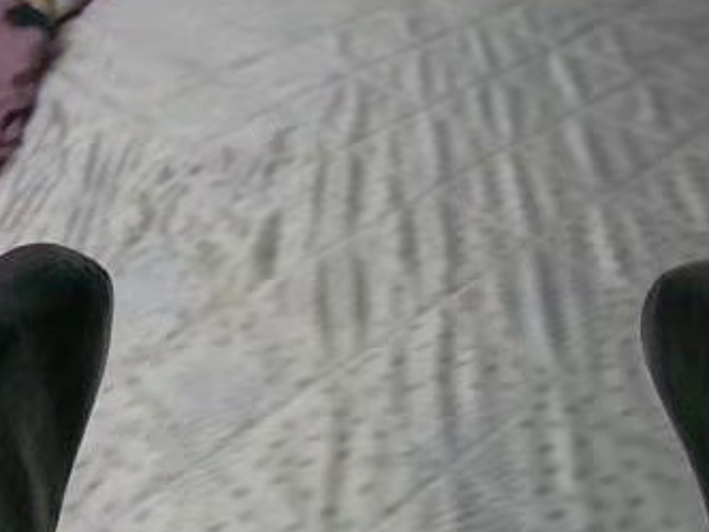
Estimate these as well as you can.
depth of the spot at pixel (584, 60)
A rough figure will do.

Roughly 85cm from the viewpoint.

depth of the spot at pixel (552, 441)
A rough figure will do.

Roughly 50cm from the viewpoint.

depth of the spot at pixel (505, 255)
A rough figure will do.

Roughly 63cm from the viewpoint.

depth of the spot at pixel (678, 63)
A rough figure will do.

Roughly 85cm from the viewpoint.

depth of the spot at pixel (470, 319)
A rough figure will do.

Roughly 57cm from the viewpoint.

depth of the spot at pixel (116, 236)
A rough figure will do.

Roughly 66cm from the viewpoint.

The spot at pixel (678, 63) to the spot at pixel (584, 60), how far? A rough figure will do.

About 9cm.

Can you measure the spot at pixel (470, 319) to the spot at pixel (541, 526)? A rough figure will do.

They're about 16cm apart.

